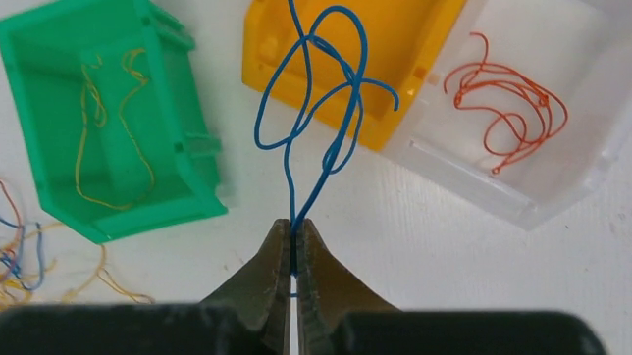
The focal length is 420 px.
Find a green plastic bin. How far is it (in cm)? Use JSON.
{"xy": [96, 47], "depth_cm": 36.5}
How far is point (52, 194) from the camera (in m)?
0.310
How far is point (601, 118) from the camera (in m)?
0.261
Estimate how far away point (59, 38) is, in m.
0.331
